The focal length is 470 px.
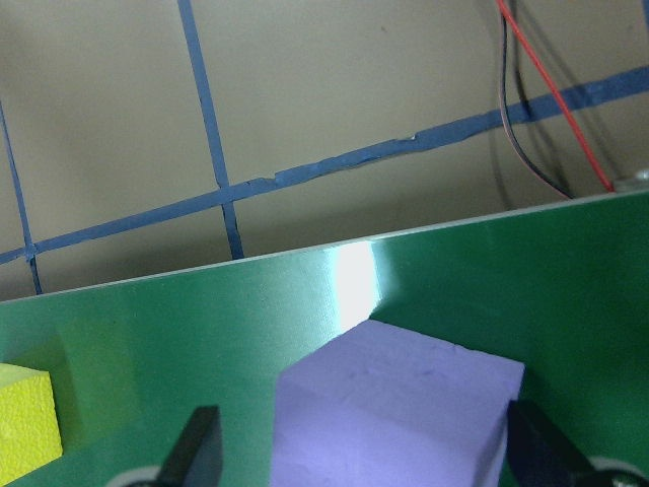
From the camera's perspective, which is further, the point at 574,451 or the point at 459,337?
the point at 459,337

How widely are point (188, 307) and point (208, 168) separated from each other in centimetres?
11.1

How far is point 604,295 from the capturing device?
13.9cm

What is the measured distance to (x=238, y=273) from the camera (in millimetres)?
209

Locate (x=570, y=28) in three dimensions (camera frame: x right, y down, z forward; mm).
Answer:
(100, -89, 193)

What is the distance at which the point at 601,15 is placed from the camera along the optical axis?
18.7 centimetres

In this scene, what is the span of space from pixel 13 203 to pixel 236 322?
1.098ft

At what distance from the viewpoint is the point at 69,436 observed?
0.295 m

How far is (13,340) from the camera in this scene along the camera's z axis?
31.4 cm

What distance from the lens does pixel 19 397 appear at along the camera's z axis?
28.1 centimetres

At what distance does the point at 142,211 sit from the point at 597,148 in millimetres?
288

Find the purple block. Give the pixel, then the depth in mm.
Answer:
[394, 405], 129 mm

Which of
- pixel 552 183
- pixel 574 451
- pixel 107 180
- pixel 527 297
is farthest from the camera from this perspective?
pixel 107 180

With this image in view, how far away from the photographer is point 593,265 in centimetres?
14.0

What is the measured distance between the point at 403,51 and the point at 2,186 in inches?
15.67

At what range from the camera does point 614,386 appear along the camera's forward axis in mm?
141

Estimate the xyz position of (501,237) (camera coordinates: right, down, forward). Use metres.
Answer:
(0.056, -0.002, 0.152)

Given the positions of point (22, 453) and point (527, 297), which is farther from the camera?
point (22, 453)
